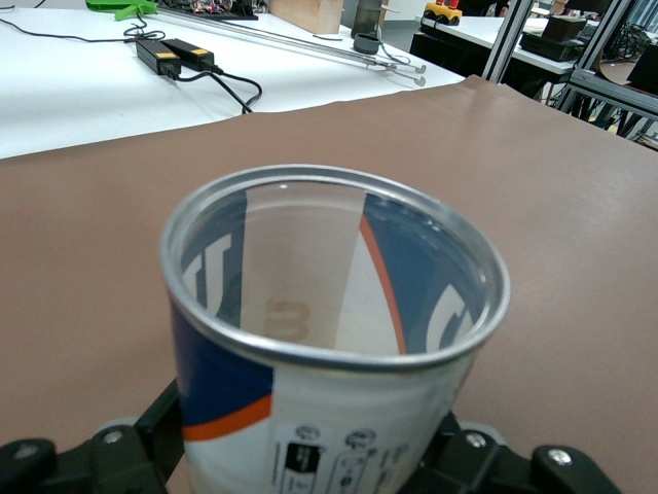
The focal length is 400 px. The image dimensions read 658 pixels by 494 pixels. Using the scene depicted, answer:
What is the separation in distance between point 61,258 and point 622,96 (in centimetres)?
158.3

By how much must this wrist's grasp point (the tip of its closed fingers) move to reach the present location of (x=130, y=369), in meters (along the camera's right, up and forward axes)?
(-0.131, -0.020, 0.112)

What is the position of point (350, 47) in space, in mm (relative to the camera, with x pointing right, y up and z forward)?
(49, 561, 1093)

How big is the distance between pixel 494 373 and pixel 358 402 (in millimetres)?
279

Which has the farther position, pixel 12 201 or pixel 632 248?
pixel 632 248

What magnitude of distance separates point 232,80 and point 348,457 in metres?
0.77

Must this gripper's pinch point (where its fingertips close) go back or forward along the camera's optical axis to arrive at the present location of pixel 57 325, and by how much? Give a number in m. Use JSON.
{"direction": "forward", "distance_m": 0.128}

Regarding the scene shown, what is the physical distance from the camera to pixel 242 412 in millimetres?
92

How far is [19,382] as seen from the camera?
10.11 inches

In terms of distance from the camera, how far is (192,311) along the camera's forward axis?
0.287 feet

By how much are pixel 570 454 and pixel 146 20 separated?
117.7 centimetres

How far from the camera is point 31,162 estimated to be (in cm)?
44.0

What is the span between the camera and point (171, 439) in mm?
127

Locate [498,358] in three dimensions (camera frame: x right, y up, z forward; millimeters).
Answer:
(141, -91, 336)

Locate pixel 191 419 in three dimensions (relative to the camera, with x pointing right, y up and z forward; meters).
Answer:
(-0.038, -0.046, 0.108)

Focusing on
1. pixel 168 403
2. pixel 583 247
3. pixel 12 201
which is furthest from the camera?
pixel 583 247

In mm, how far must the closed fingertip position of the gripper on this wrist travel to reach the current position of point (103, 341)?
201

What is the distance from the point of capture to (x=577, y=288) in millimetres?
426

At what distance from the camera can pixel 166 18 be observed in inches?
39.27

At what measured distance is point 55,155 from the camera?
0.46m

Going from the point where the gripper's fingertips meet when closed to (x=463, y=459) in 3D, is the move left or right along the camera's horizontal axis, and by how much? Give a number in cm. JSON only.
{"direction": "right", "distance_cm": 4.3}

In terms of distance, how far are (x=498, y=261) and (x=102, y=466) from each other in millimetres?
117

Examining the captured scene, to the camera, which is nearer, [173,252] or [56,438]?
[173,252]

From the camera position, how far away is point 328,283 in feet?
0.54

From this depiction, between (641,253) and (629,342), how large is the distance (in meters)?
0.19

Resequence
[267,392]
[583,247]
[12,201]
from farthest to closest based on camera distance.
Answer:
1. [583,247]
2. [12,201]
3. [267,392]

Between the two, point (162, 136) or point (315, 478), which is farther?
point (162, 136)
